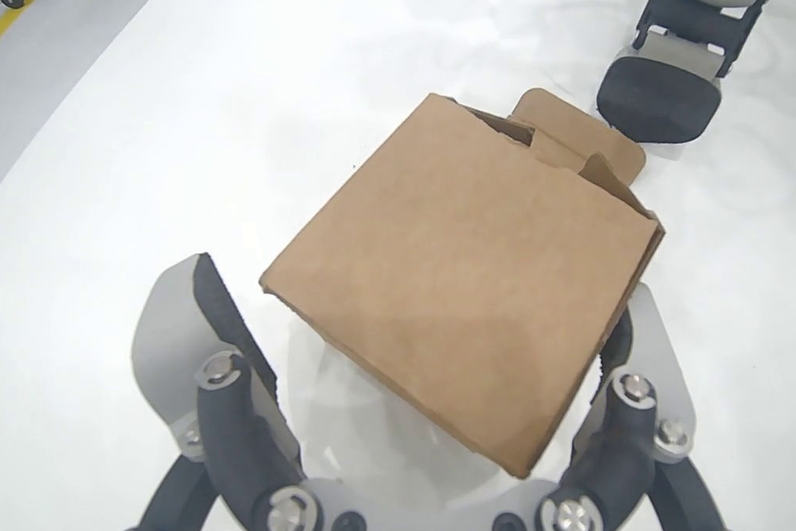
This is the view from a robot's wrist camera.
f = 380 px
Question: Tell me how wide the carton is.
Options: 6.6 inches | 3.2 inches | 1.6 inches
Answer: 3.2 inches

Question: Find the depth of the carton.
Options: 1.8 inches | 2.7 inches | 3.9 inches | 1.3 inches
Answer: 3.9 inches

